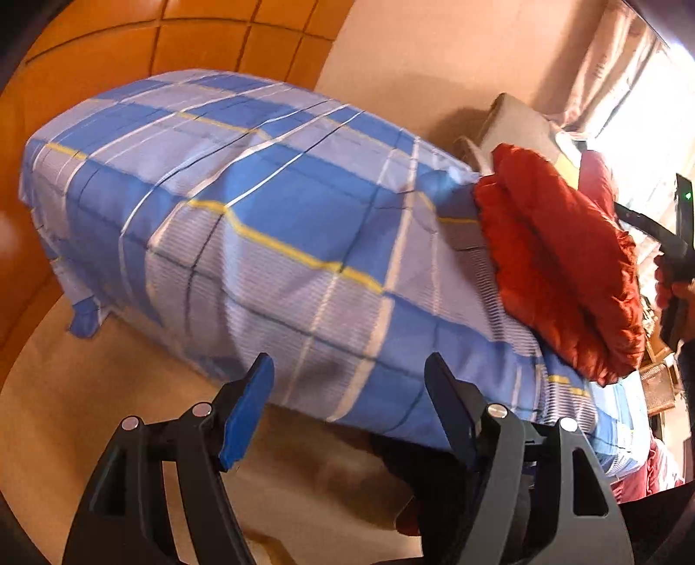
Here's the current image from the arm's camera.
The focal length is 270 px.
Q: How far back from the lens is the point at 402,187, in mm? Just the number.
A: 273
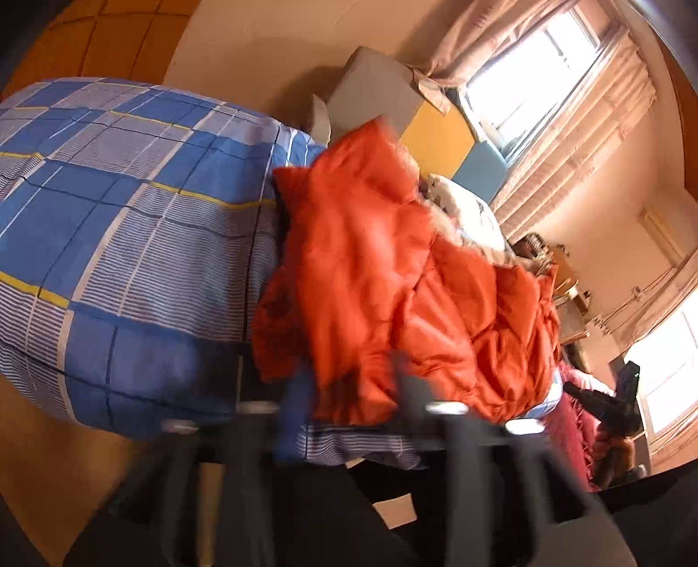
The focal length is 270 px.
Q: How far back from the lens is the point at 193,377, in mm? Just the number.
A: 150
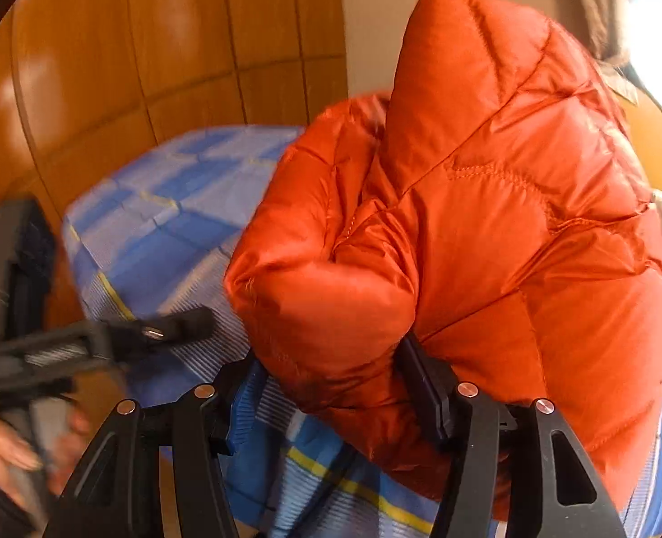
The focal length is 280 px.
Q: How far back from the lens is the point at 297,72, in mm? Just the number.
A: 1038
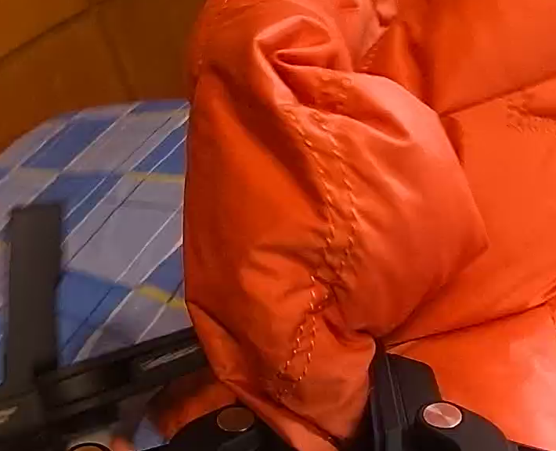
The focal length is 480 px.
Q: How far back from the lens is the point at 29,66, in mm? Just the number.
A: 949
